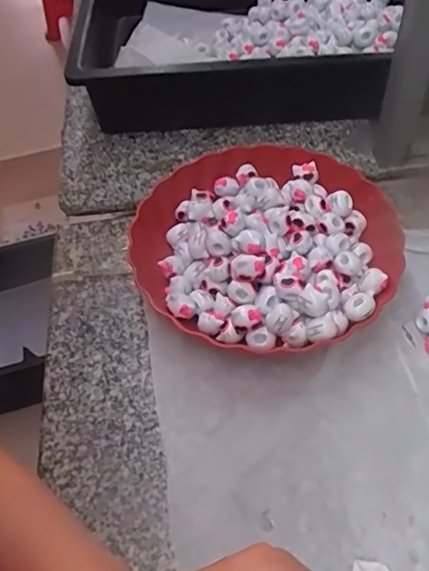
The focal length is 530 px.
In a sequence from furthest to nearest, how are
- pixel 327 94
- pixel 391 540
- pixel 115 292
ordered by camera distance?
1. pixel 327 94
2. pixel 115 292
3. pixel 391 540

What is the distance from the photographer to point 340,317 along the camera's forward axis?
44.3cm

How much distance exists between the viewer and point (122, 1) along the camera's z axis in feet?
2.565

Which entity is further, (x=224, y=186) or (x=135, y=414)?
(x=224, y=186)

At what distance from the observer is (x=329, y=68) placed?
57.1 cm

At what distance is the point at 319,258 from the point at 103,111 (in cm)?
33.0

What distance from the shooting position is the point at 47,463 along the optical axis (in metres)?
0.420

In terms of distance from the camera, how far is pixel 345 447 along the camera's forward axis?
41.0cm

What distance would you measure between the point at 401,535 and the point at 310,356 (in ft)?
0.498

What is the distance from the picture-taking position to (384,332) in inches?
18.49

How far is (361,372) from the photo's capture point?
44.9 centimetres

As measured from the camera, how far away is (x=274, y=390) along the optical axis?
1.460 feet

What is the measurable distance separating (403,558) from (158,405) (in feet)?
0.696

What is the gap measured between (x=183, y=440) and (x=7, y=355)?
3.505 ft

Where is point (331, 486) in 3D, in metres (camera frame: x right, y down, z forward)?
(0.087, 0.149, 0.394)

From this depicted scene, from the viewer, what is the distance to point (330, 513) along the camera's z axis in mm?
384

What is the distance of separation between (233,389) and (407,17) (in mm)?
369

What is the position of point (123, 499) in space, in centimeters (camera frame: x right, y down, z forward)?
(-6.8, 16.1, 40.1)

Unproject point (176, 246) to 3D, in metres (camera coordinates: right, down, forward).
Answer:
(-0.038, -0.039, 0.527)

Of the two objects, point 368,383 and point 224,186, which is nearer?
point 368,383

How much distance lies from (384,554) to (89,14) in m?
0.725

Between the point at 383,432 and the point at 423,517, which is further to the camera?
the point at 383,432

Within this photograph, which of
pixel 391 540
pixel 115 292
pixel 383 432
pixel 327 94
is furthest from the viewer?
pixel 327 94
